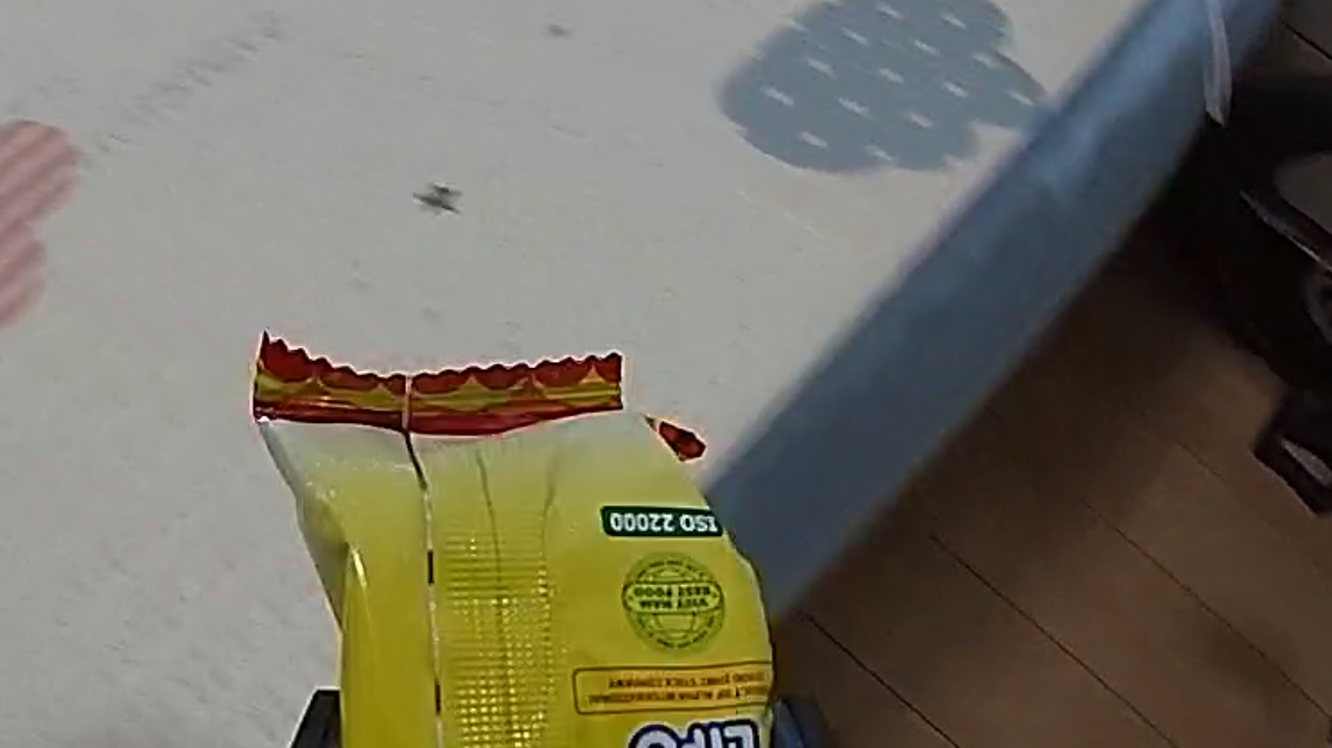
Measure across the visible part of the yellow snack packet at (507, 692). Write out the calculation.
Real size ≈ 4.5 cm
Endpoints: (342, 709), (771, 667)
Size in pixels = √((771 − 342)² + (709 − 667)²) = 431 px
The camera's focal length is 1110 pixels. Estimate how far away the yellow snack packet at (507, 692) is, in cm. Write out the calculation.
Distance = focal length × real size ÷ size in pixels = 1110 × 4.5 ÷ 431 = 11.6 cm
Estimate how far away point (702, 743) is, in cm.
11.0
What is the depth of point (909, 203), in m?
0.361
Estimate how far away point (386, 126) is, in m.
0.387
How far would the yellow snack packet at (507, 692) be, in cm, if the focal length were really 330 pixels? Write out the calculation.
Distance = focal length × real size ÷ size in pixels = 330 × 4.5 ÷ 431 = 3.4 cm
